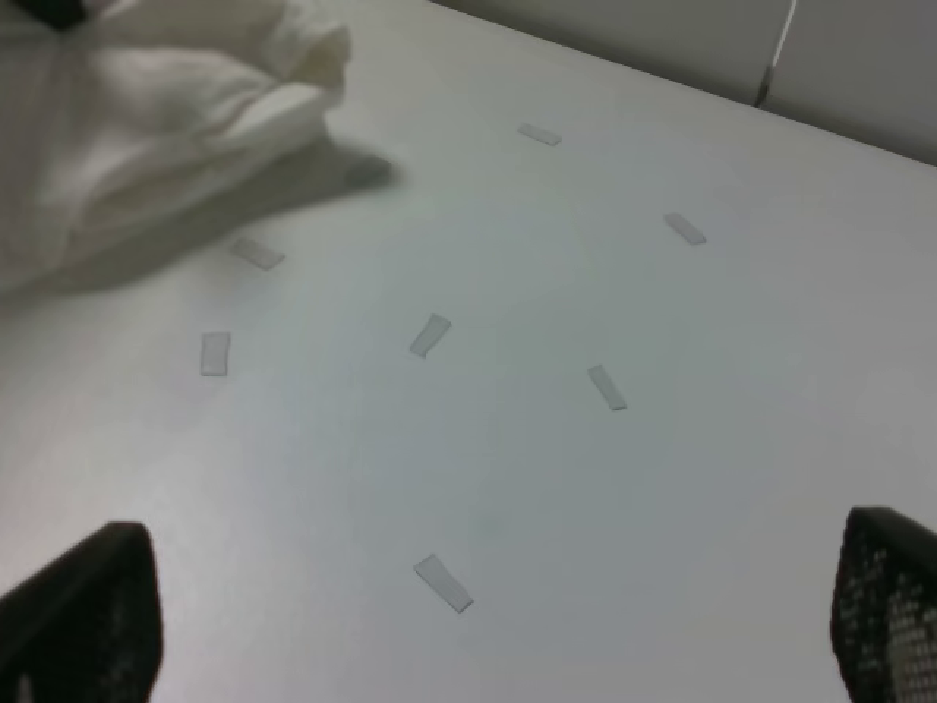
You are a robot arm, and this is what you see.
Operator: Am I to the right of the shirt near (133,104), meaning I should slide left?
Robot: yes
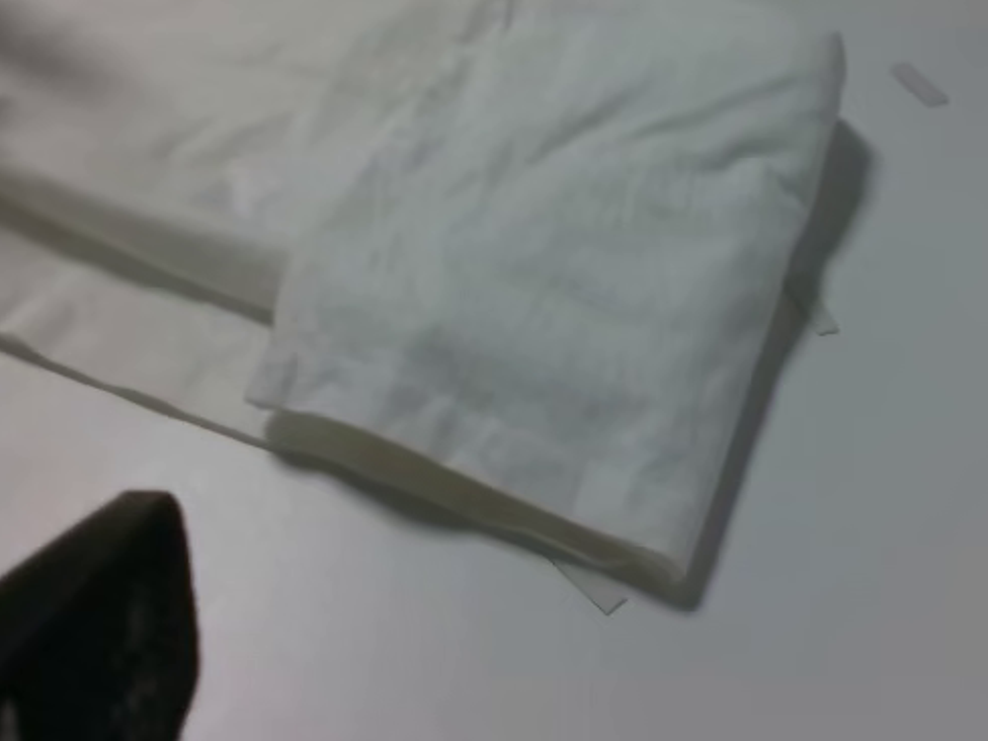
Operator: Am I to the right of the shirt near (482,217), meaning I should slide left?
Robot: yes
